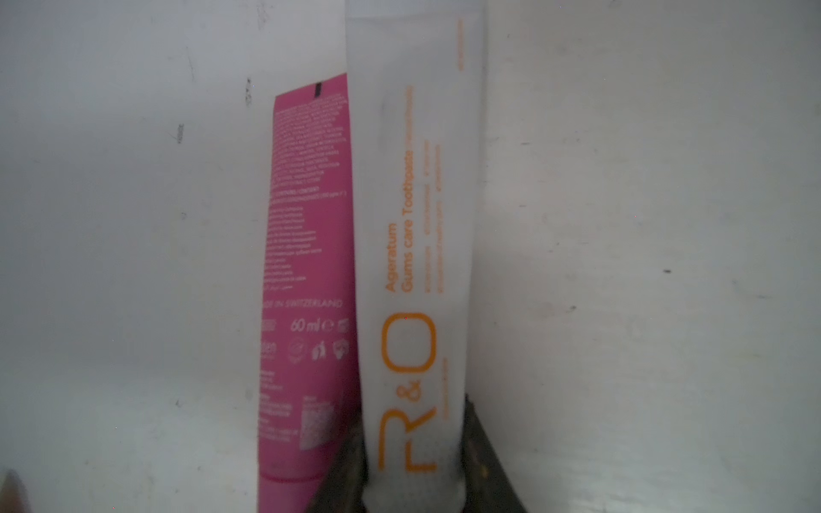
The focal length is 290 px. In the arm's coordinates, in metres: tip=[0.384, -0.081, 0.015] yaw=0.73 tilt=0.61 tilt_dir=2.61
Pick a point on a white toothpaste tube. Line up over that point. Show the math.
White toothpaste tube: at (413, 222)
Spot straight below the gripper: (409, 414)
Gap right in the image ≈ 0.003 m
Gap up in the image ≈ 0.058 m
Image right, in the arm's axes = (cos(yaw), sin(yaw)) = (cos(0.73), sin(0.73)) = (0.745, 0.667)
Image up, in the arm's axes = (-sin(yaw), cos(yaw)) = (-0.667, 0.745)
Move = gap right · image right + gap up · image up = 0.003 · (0.745, 0.667) + 0.058 · (-0.667, 0.745) = (-0.036, 0.045) m
New position = tip + move = (0.384, -0.081) + (-0.036, 0.045) = (0.348, -0.036) m
Length of the move = √((-0.036)² + 0.045²) = 0.058 m
Lined up before the move (within 0.02 m)? 0.058 ≥ 0.02, so no
